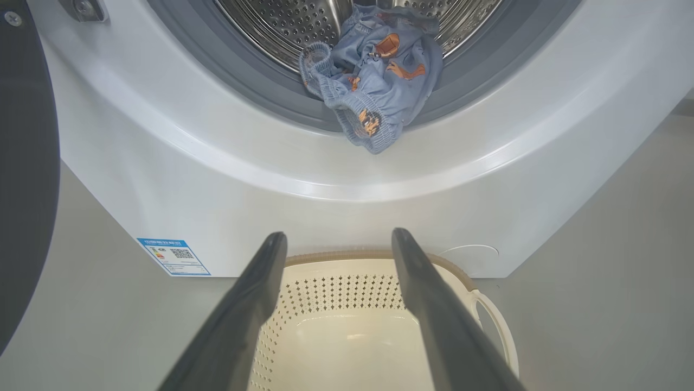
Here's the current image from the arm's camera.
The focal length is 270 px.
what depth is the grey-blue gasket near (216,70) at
21.0 cm.
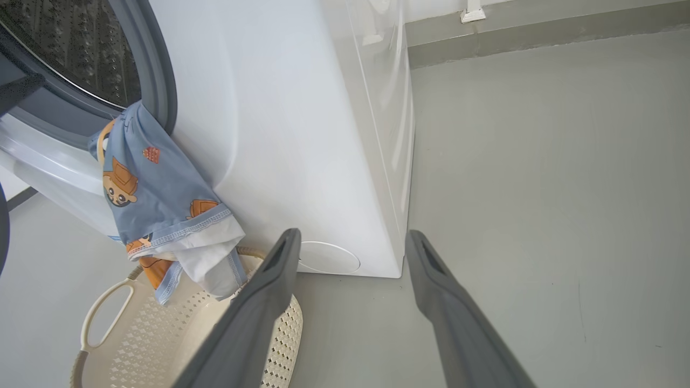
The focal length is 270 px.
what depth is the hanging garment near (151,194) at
28.0 cm.
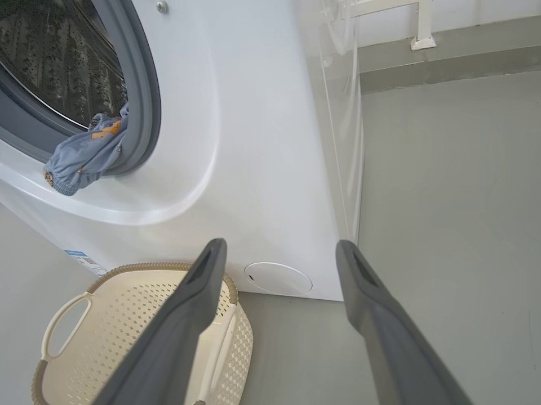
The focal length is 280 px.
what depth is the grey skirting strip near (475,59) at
68.5 cm.
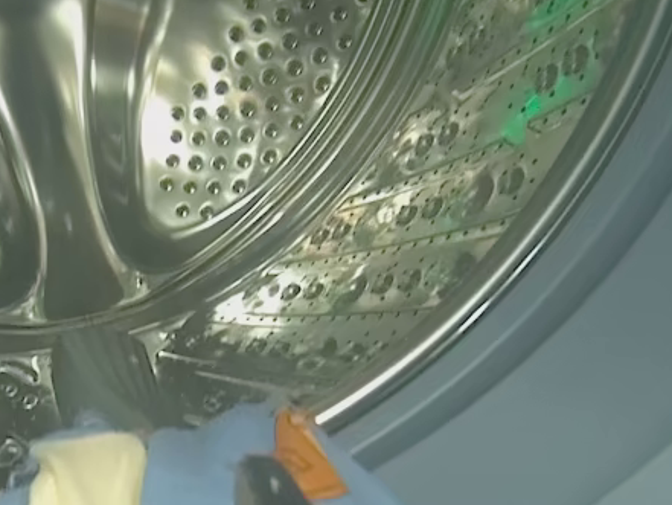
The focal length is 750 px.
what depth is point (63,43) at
38.5 cm.
